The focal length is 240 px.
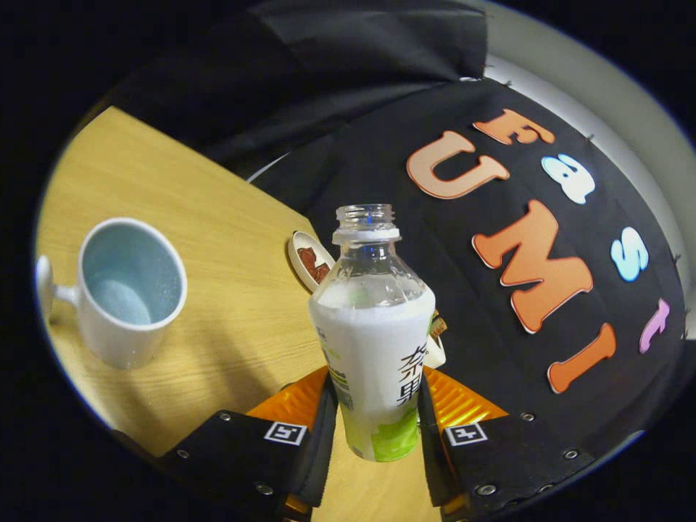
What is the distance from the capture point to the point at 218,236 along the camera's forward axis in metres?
0.31

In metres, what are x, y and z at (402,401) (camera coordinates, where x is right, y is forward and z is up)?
(0.025, 0.097, -0.080)

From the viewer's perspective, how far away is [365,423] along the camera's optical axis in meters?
0.10

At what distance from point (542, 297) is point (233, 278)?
0.67m

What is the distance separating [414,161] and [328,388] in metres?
0.79

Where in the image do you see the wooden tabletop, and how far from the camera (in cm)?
[199, 217], 29.4 cm

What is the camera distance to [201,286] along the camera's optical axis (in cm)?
22.2

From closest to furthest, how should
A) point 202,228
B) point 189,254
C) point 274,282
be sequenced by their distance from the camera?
point 189,254 → point 202,228 → point 274,282

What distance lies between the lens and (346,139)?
0.84 metres

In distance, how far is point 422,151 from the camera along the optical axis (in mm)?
715

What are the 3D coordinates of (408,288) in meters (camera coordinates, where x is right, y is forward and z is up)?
(0.024, 0.091, -0.013)

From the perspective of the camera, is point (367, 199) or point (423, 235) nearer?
point (423, 235)

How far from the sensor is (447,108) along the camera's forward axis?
2.447ft

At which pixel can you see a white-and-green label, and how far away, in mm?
(374,341), 83 mm

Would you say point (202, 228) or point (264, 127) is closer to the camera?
point (202, 228)

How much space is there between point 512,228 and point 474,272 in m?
0.18

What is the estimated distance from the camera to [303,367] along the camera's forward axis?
0.821ft

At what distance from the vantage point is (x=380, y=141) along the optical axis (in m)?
0.78

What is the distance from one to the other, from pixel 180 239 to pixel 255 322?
14.9 centimetres
